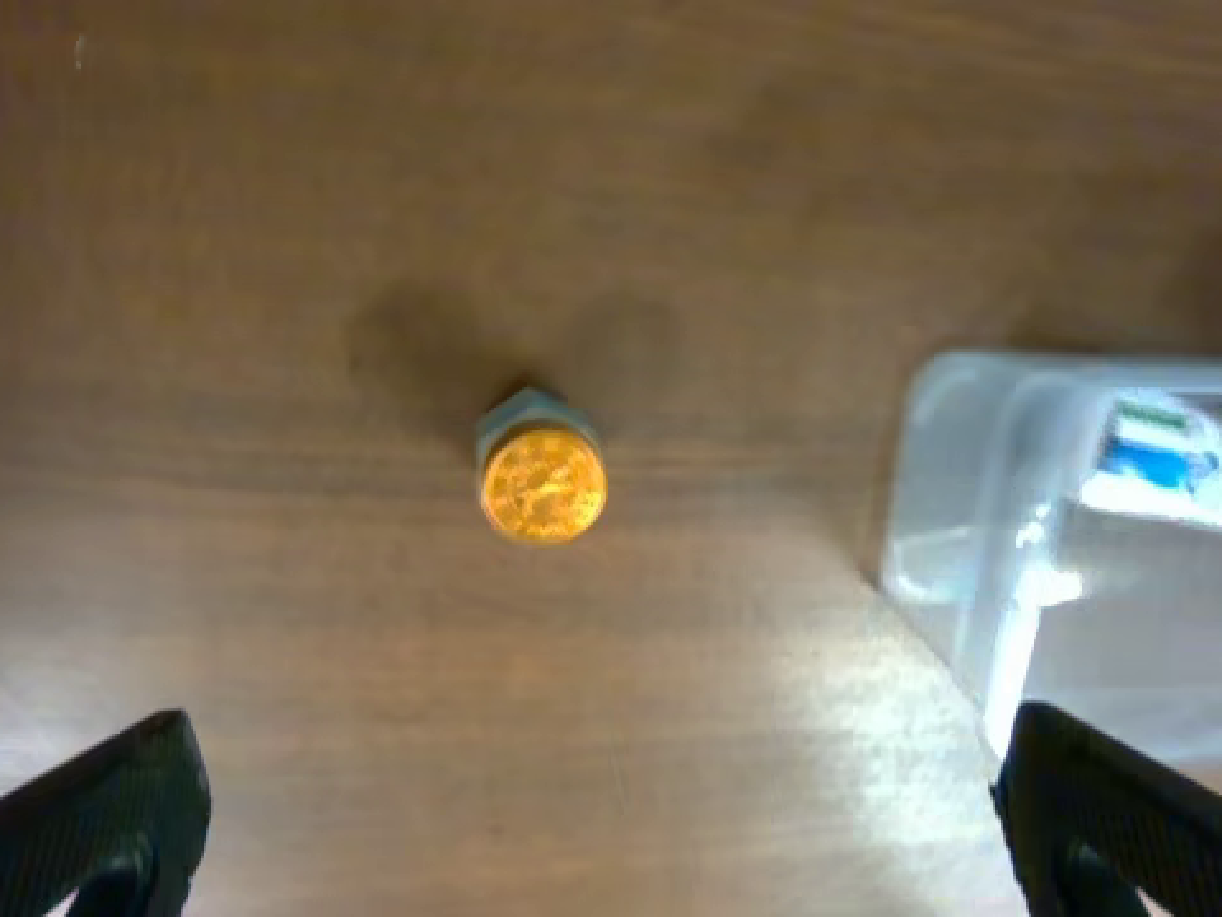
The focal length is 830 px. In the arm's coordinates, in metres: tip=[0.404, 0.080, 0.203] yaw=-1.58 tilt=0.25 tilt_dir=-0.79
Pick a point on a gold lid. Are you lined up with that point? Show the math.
Gold lid: at (543, 487)
Where the gripper would land: (511, 403)
Gap right in the picture: about 0.008 m
Gap up in the picture: about -0.022 m
Picture right, in the arm's axes = (cos(yaw), sin(yaw)) = (cos(-1.58), sin(-1.58)) = (-0.009, -1.000)
Picture up, in the arm's axes = (-sin(yaw), cos(yaw)) = (1.000, -0.009)
Move = gap right * picture right + gap up * picture up = 0.008 * (-0.009, -1.000) + (-0.022) * (1.000, -0.009) = (-0.022, -0.008) m
Target = tip + move = (0.404, 0.080) + (-0.022, -0.008) = (0.382, 0.072) m
Length of the move = sqrt((-0.022)^2 + (-0.008)^2) = 0.023 m
Lined up (within 0.02 m)? 0.023 >= 0.02, so no
